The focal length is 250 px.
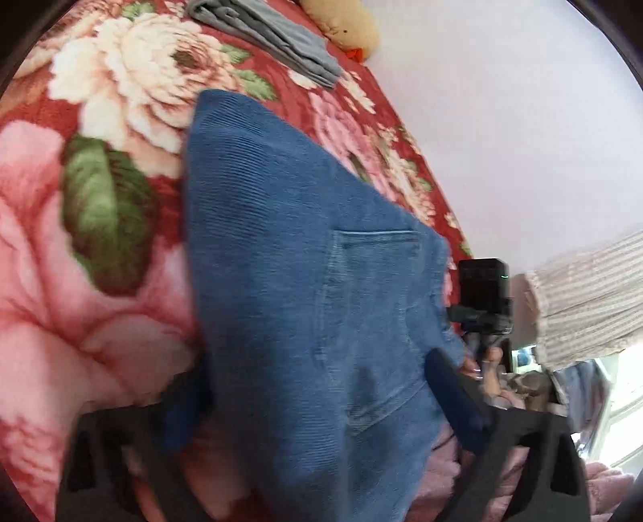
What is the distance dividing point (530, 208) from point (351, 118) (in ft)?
1.928

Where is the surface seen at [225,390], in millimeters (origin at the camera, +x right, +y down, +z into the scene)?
(-35, 41, 79)

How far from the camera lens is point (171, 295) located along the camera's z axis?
0.296ft

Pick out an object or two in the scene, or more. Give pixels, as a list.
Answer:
- striped sleeve (583, 297)
- red floral blanket (100, 241)
- yellow plush toy (341, 19)
- folded grey garment (273, 40)

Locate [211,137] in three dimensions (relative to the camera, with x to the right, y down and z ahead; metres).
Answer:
(-0.046, -0.059, 0.084)

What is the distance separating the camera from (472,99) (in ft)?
1.851

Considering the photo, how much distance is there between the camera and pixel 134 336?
73 millimetres

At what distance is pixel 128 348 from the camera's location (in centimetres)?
7.0

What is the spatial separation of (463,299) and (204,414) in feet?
1.244

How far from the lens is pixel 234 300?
83 mm

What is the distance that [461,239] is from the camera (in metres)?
0.636

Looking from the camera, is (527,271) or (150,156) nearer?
(150,156)

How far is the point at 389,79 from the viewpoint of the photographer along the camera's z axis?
740 millimetres

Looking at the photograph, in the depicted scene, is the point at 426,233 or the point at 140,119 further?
the point at 426,233

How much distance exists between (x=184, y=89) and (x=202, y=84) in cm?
2.2

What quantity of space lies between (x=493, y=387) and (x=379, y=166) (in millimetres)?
448

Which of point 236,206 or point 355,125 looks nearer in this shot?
point 236,206

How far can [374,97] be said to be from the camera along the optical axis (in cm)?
64.1
